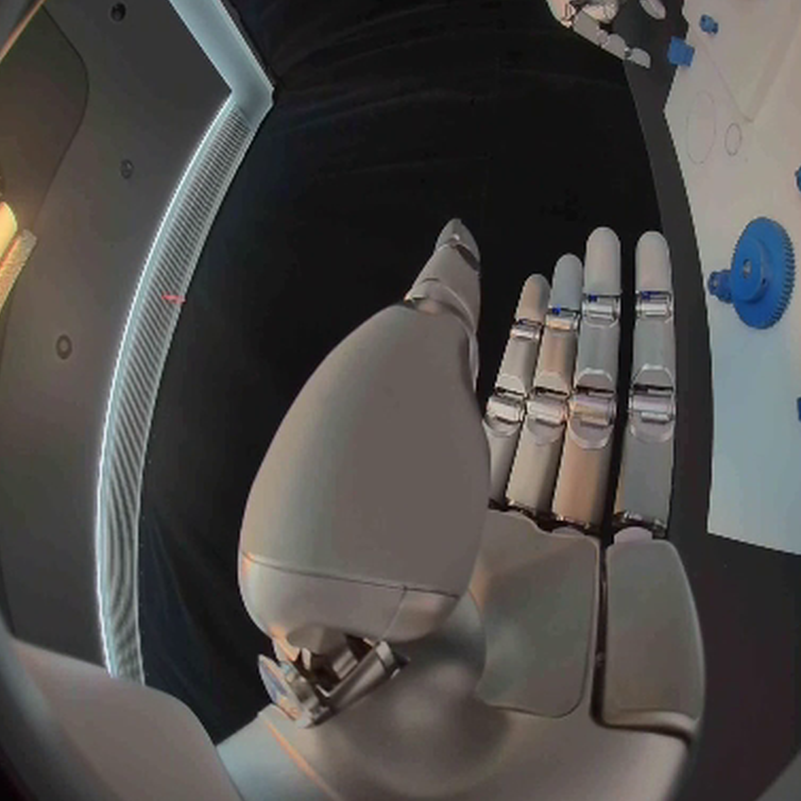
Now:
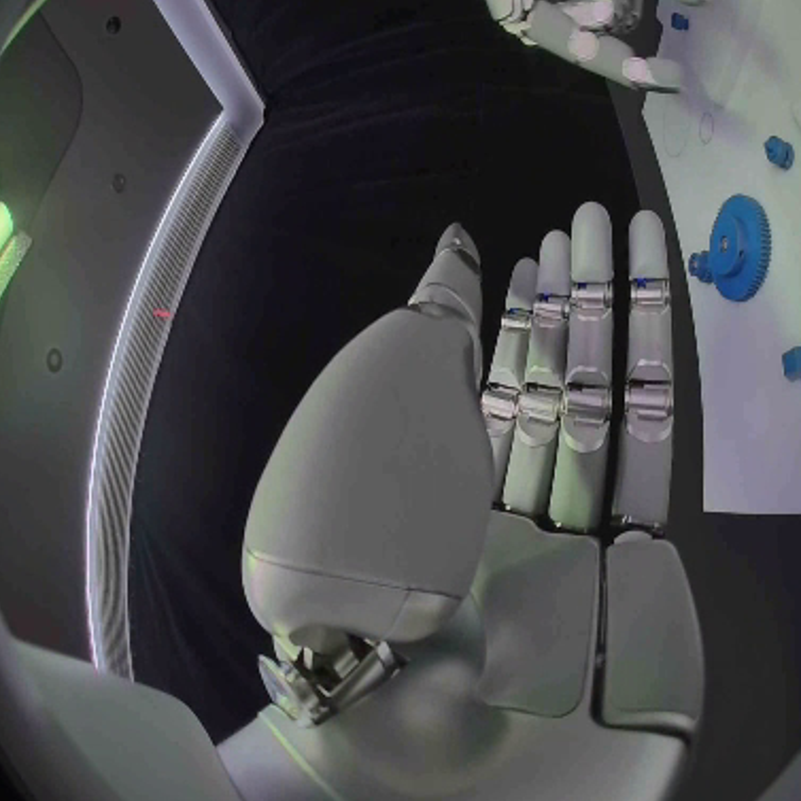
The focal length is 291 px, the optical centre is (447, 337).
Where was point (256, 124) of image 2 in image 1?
[264, 106]
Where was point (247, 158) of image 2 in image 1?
[256, 141]
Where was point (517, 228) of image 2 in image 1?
[527, 226]
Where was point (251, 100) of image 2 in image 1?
[260, 83]
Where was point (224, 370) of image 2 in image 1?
[233, 356]
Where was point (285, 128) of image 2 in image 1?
[294, 111]
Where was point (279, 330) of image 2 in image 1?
[288, 316]
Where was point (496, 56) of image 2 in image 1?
[510, 38]
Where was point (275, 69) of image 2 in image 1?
[283, 50]
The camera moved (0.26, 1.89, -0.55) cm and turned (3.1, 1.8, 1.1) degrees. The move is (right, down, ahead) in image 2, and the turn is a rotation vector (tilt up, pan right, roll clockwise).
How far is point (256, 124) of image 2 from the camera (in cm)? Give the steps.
Match in image 1: (264, 106)
Lens distortion: too large to triangulate
Estimated depth ≈ 117.4 cm
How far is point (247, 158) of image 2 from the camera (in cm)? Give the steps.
Match in image 1: (256, 141)
Lens distortion: too large to triangulate
Estimated depth ≈ 111.5 cm
